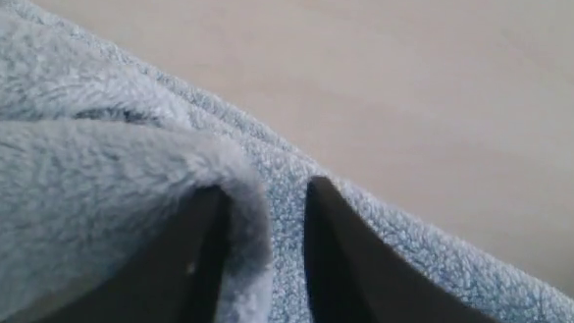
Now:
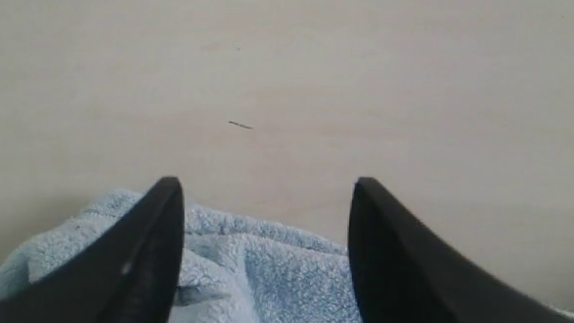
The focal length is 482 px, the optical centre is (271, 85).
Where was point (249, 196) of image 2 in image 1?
[189, 54]
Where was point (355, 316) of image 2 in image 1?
[292, 235]
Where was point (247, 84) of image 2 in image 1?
out of view
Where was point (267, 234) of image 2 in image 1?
[200, 104]
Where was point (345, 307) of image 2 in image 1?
[282, 220]
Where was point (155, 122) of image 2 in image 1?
out of view
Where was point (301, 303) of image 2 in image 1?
hidden
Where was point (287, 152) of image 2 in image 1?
[253, 12]
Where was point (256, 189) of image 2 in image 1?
[200, 48]
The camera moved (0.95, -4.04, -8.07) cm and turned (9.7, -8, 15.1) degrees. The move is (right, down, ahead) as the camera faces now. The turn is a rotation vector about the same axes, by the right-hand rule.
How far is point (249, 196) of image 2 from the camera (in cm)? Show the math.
Same point in image 1: (189, 54)
Lens distortion: small
With the camera's turn undone = (189, 54) rotated by (-9.7, 8, -15.1) degrees = (262, 148)
Shift in y = 148 - 196 = -48 px
Pixels from centre = 148 - 85 = 63 px
Depth = (focal length * move down - pixels from centre * move ahead) / shift = (482 * (-4.04) - 63 * (-8.07)) / (-48) = (-1947.28 - (-508.41)) / (-48) = -1438.87 / (-48) = 30.0 cm
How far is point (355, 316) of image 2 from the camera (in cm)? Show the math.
Same point in image 1: (292, 235)
Lens distortion: small
With the camera's turn undone = (292, 235) rotated by (-9.7, 8, -15.1) degrees = (417, 313)
Shift in x = 417 - 355 = 62 px
Pixels from centre = 417 - 271 = 146 px
Depth = (focal length * move right - pixels from centre * move ahead) / shift = (482 * 0.95 - 146 * (-8.07)) / 62 = (457.9 - (-1178.22)) / 62 = 1636.12 / 62 = 26.4 cm
